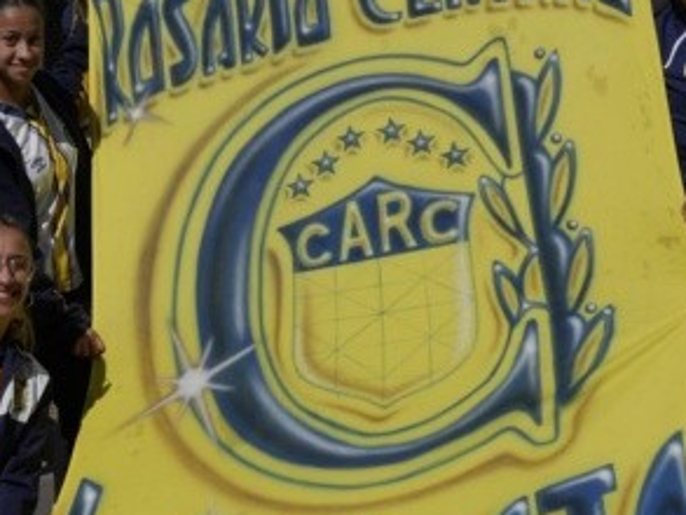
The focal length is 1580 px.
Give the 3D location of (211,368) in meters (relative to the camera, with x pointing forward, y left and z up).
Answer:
(4.19, 0.35, -0.30)

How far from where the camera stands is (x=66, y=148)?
4448 mm

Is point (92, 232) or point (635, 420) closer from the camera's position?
point (635, 420)

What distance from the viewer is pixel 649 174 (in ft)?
12.8

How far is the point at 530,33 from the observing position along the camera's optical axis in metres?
4.15

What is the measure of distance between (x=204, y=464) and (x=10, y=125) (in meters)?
1.07

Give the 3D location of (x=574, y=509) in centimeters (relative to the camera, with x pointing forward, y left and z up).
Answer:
(363, -54, -58)

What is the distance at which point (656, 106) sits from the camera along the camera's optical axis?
394 cm

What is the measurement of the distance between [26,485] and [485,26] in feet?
5.58

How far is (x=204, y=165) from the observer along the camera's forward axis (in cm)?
440

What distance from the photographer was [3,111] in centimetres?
428

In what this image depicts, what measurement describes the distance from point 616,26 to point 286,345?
3.90 feet

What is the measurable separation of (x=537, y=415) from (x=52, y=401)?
53.9 inches

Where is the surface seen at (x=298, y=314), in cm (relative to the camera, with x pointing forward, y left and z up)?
(419, 12, -15)

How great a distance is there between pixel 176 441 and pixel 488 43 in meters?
1.33

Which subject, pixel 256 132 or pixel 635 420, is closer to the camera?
pixel 635 420

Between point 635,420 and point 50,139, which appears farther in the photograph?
point 50,139

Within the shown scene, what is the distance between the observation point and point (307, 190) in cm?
427

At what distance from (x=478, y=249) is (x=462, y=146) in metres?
0.28

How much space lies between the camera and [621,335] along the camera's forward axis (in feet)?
12.6

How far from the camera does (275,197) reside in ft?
14.1
